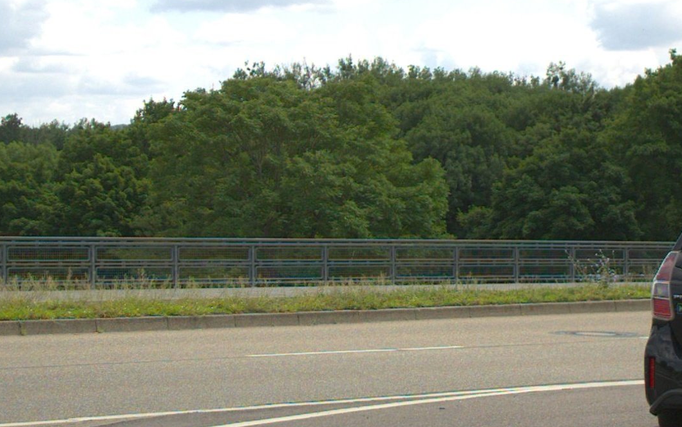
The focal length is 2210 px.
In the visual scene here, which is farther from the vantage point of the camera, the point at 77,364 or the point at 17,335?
the point at 17,335

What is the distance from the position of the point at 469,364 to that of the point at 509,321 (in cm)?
712

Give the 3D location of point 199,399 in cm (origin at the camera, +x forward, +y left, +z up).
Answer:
(1537, 99, -129)

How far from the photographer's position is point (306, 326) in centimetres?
2500

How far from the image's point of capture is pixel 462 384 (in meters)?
17.2

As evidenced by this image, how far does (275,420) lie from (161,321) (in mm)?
9573

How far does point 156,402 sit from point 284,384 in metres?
1.90

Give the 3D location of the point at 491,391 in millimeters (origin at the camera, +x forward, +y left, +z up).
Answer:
(16528, -1118, -1319)

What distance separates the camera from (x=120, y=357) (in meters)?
19.4

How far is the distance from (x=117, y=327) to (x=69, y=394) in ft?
24.3

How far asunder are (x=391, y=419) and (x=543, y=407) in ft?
4.98

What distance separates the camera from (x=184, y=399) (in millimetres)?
15364

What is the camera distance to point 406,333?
23964mm

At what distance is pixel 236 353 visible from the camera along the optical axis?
20.3 meters

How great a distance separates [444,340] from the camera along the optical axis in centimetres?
2284

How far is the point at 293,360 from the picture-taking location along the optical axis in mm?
19453

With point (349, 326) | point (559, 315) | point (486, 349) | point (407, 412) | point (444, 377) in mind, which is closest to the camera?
point (407, 412)

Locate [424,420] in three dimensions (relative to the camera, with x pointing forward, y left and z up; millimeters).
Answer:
(14306, -538, -1330)

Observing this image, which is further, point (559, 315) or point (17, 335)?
point (559, 315)

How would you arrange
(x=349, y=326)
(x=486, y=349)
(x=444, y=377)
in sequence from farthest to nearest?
1. (x=349, y=326)
2. (x=486, y=349)
3. (x=444, y=377)

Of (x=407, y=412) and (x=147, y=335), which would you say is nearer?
(x=407, y=412)

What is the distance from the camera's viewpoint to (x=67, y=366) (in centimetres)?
1827

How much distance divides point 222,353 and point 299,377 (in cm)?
283
